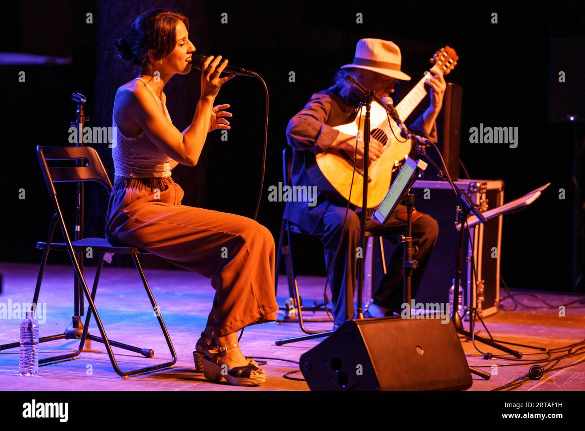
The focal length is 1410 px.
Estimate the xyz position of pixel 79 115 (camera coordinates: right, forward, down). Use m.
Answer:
(-1.02, 6.77, -0.48)

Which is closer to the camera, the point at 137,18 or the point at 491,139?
the point at 137,18

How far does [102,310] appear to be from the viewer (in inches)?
347

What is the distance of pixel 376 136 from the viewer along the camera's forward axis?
7.76 meters

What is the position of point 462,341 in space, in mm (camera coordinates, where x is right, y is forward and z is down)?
(898, 7480, 668)

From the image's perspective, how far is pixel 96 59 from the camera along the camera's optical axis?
12359 mm

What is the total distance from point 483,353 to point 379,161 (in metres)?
1.36

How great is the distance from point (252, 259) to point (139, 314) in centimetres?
323

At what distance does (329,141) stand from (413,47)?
4.18 m

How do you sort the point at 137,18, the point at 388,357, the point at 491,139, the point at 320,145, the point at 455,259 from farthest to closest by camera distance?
the point at 491,139, the point at 455,259, the point at 320,145, the point at 137,18, the point at 388,357

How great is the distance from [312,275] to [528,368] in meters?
6.22

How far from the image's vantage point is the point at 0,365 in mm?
5965

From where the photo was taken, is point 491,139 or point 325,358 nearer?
point 325,358

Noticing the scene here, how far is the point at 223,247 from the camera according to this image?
5555mm

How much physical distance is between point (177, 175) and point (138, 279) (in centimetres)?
118

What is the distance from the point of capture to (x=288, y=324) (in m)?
8.39

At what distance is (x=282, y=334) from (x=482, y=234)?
1.84m

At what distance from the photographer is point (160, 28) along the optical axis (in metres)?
5.73

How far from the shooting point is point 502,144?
441 inches

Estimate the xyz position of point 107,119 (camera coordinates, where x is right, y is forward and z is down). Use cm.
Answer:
(-158, 1209, -82)

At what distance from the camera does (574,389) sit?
5.60m

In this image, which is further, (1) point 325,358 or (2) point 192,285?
(2) point 192,285

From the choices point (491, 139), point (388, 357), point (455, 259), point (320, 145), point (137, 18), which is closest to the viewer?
point (388, 357)
